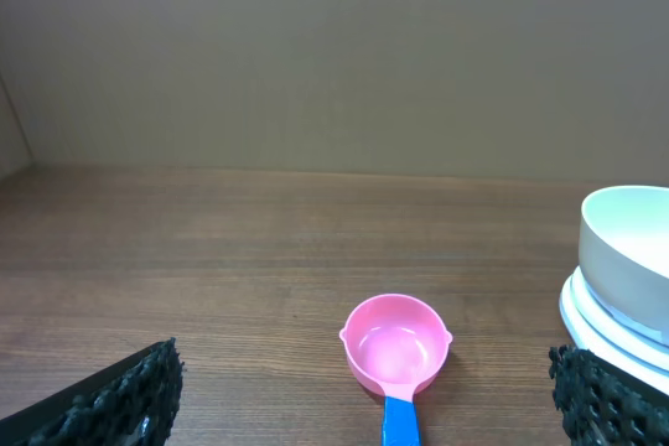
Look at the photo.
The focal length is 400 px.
| TCP approach offset of the scoop at 397,338 | 6.9 inches |
| the scoop at 397,338 side relative to gripper (left/right) | right |
